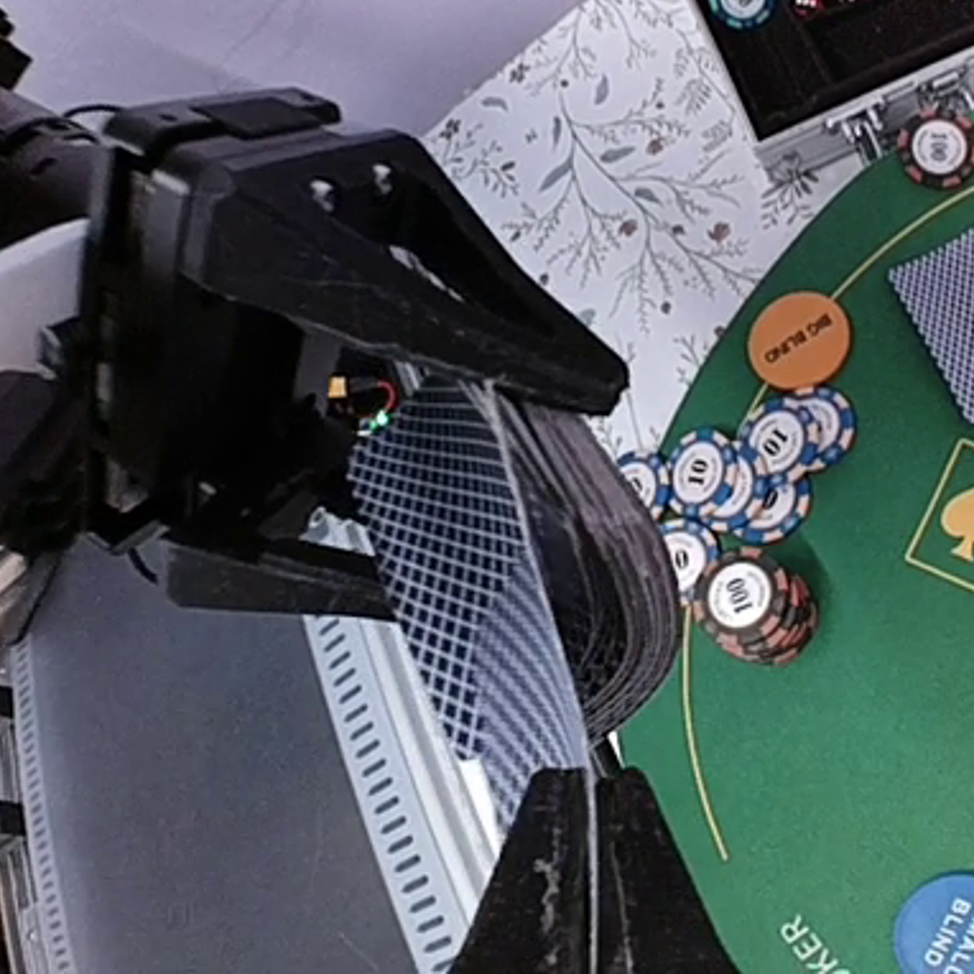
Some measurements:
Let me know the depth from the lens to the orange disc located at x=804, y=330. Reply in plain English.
Roughly 38.9 centimeters from the viewpoint.
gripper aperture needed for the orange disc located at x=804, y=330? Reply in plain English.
Around 4.7 centimeters across.
